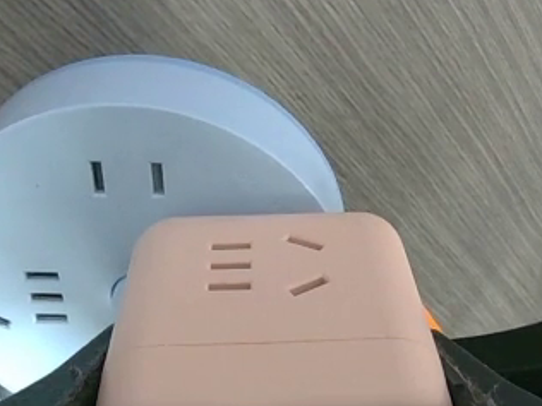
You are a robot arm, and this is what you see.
Roughly how far is point [179, 33] from point [251, 247] in the actual scene? A rough figure will do. -> 12 centimeters
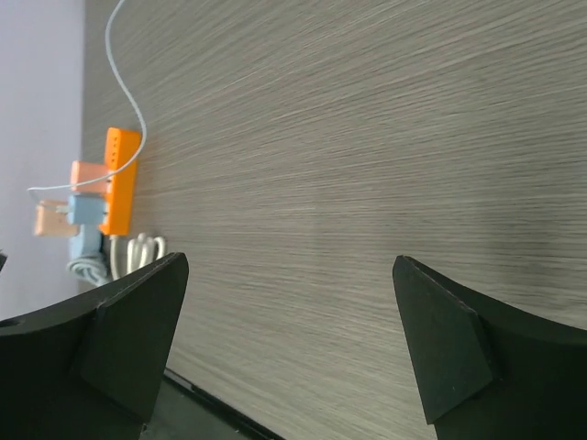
Roughly how far is point [348, 381] from point [38, 256] in the actual scene? A rough figure will do. -> 73 centimeters
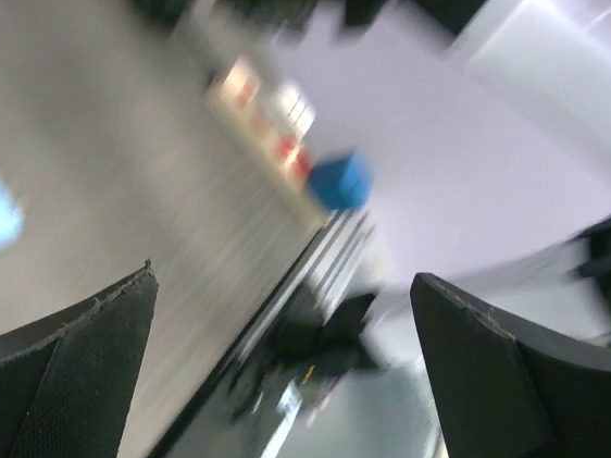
Roughly how far is point [75, 370] from point [296, 357] in the actual scene? A rough figure will do. -> 43 centimeters
